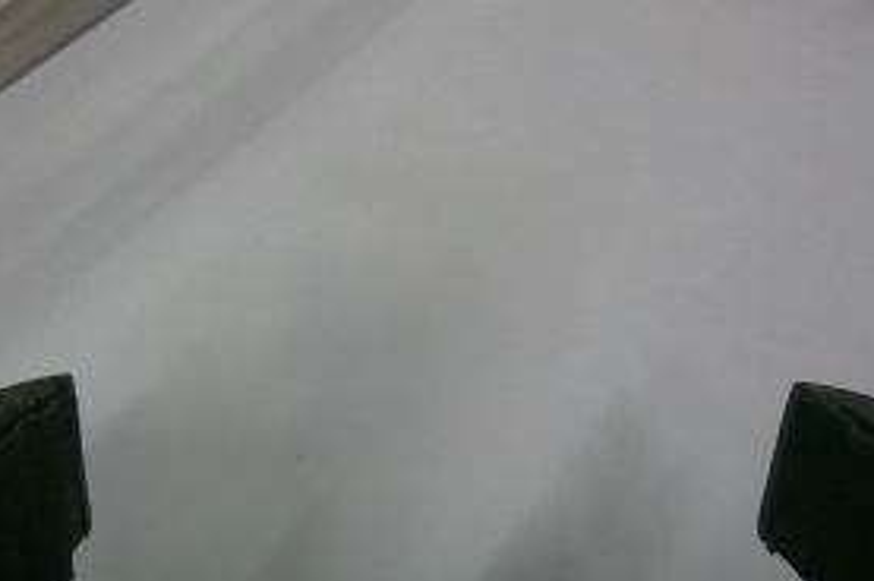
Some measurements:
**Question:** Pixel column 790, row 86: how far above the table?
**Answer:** ~0.0 centimetres

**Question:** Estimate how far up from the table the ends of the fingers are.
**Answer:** ~2.9 centimetres

